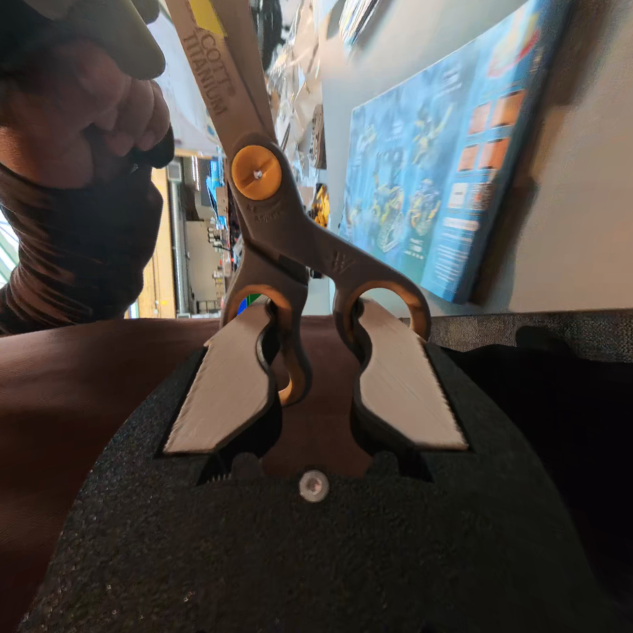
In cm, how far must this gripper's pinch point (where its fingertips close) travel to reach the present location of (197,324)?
21.8

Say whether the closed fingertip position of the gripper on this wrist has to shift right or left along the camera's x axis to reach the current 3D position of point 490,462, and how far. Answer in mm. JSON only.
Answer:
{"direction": "right", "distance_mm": 40}

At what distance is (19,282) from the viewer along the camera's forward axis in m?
0.27

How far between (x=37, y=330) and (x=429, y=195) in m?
0.42

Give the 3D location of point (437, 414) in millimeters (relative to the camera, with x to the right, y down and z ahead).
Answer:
(32, 26, 71)

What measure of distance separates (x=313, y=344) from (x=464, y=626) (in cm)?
25.7

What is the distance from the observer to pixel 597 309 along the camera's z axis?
0.325 feet

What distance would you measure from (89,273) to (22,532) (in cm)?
19.6

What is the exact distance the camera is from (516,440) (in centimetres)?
6.4

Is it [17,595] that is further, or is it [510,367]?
[510,367]

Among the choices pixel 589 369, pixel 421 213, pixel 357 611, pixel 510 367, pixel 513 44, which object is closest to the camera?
pixel 357 611

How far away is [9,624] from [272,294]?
20.5 cm

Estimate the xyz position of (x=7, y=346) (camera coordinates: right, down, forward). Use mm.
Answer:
(-292, 29, 251)

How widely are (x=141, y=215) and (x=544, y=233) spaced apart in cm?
27.7

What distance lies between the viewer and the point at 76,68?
11.0 centimetres

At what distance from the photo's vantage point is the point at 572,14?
0.331 ft

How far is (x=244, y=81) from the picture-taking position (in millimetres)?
88

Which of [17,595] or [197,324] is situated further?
[197,324]

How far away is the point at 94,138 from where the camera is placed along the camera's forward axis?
15.3 centimetres

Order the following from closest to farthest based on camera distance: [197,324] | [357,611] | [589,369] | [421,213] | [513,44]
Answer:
[357,611] < [513,44] < [421,213] < [589,369] < [197,324]

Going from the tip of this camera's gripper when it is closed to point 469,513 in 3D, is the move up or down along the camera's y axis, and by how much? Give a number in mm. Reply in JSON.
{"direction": "down", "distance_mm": 50}

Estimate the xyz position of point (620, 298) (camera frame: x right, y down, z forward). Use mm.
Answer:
(107, -6, 93)

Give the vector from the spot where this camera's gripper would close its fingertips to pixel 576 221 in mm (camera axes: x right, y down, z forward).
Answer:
(102, -23, -49)

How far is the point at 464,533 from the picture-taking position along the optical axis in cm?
4.5

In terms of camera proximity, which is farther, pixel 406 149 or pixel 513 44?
pixel 406 149

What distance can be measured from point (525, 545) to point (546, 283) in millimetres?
107

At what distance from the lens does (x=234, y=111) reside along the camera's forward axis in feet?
0.30
